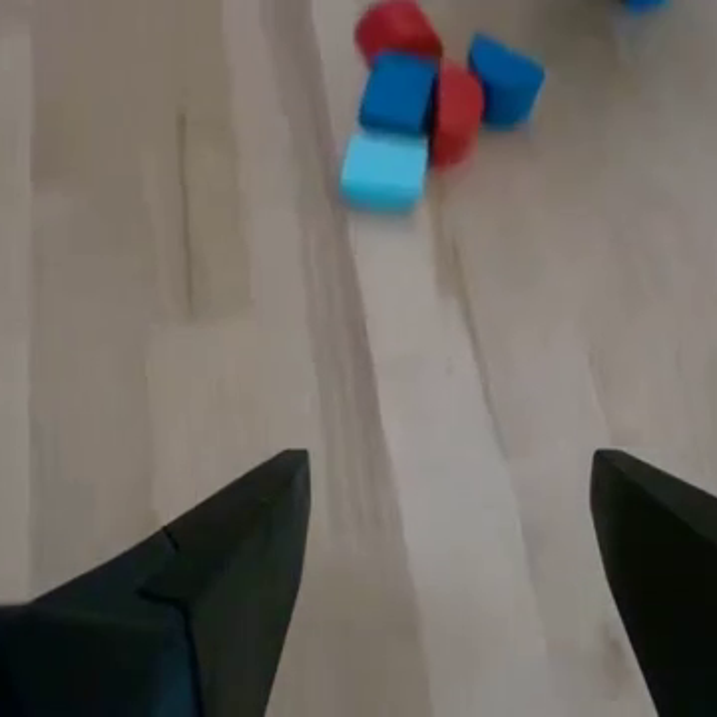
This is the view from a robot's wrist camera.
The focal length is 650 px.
A hand reaching in from which edge of the photo is more likely to knock the blue block near (512, 76), left or right?

Right

If the blue block near (512, 76) started tipping sideways toward the red cylinder block near (393, 28), which side of the blue block near (512, 76), left or right as the camera sees it, would need a brace?

Left

